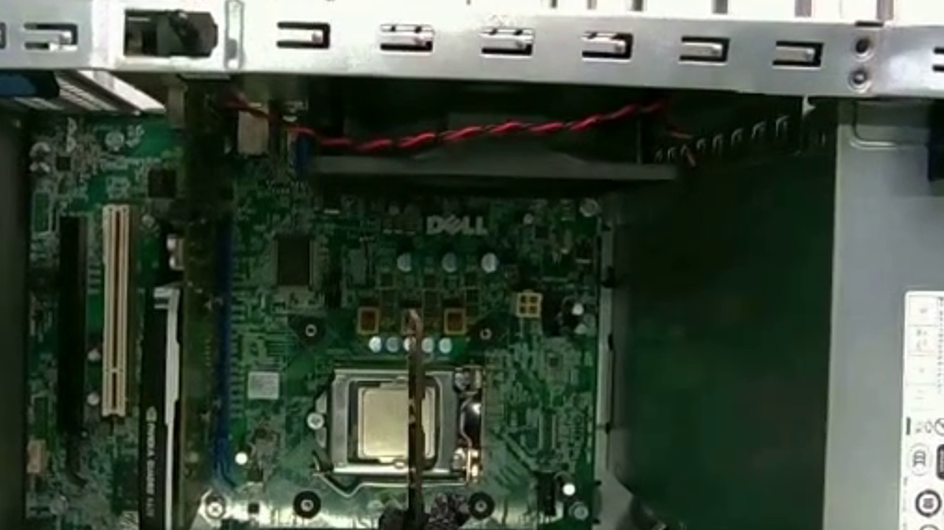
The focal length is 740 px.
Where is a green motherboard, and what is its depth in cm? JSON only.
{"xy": [221, 299], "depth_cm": 29.5}
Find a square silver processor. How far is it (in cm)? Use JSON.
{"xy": [362, 407], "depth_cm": 31.2}
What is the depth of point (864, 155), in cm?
17.8
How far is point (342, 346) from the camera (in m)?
0.316
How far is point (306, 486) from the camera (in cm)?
31.7
